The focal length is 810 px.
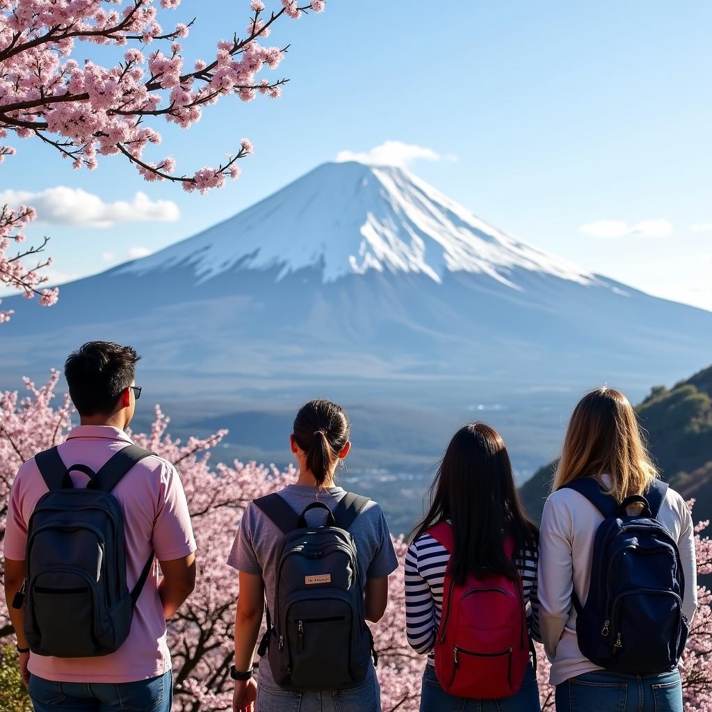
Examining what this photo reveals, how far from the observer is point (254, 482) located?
8.01 m

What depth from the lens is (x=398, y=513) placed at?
57719 mm

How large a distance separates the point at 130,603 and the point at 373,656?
78 centimetres

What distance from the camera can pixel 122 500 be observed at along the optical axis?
2.24m

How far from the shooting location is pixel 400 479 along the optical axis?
73.1 meters

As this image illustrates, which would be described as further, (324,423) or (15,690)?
(15,690)

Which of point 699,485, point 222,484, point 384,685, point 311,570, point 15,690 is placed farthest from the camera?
point 699,485

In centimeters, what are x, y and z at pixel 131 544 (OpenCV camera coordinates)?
(-63, 53, 226)

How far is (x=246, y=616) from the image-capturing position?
98.6 inches

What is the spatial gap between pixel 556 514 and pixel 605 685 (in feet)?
1.61

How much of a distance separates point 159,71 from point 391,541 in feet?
8.02

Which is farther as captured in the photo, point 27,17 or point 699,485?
point 699,485

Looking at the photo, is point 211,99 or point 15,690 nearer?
point 211,99

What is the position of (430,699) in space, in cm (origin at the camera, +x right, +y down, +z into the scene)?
(22, 102, 239)

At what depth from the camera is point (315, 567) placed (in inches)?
88.1

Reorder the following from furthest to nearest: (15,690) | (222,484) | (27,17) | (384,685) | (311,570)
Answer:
1. (222,484)
2. (384,685)
3. (15,690)
4. (27,17)
5. (311,570)

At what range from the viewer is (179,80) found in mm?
3711

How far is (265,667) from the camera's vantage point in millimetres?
2396

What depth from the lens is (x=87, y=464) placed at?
2287mm

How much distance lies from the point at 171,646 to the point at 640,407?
54.2 ft

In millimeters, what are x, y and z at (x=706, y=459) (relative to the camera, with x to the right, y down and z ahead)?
(7119, 2096, 16391)

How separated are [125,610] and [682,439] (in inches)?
680

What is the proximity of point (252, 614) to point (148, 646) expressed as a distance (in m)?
0.35
